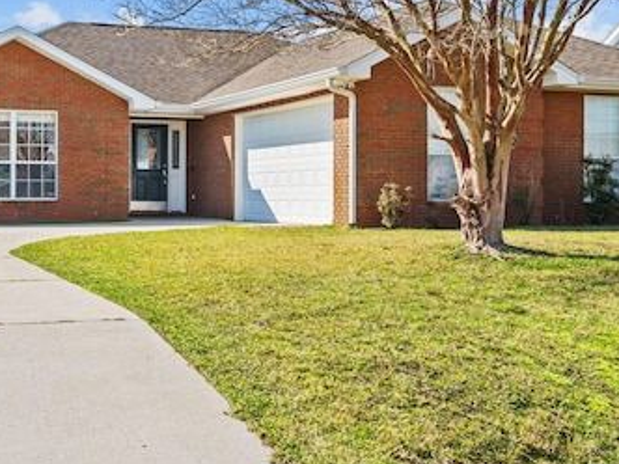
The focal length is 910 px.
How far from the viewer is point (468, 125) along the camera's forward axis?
10391mm

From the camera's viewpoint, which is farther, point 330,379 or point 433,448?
point 330,379

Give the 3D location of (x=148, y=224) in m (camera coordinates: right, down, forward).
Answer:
(-3.05, -0.14, 16.98)

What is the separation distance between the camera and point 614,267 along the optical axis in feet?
32.0

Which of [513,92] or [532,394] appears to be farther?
[513,92]

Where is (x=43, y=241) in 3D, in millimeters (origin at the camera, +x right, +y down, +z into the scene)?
(-3777, 140, 12636)

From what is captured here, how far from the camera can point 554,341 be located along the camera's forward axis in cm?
693

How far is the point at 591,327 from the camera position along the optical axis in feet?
24.4

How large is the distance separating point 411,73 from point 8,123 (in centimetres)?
1000

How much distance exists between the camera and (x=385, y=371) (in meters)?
5.88

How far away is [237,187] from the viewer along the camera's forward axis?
19172 mm

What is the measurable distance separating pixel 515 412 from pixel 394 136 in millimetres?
10920

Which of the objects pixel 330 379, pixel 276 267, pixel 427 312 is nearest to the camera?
pixel 330 379

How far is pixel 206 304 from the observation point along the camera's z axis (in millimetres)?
7629

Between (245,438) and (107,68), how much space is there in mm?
17989

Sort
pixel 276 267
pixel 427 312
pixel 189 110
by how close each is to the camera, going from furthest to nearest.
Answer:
1. pixel 189 110
2. pixel 276 267
3. pixel 427 312

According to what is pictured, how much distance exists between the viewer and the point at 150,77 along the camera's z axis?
21360 millimetres

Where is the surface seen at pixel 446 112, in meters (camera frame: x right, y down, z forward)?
(1.57, -1.38, 10.63)

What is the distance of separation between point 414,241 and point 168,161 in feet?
34.4

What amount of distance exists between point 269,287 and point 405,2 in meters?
3.81

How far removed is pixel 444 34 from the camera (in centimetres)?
1156

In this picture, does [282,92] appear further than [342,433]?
Yes

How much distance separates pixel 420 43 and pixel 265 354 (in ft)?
25.7
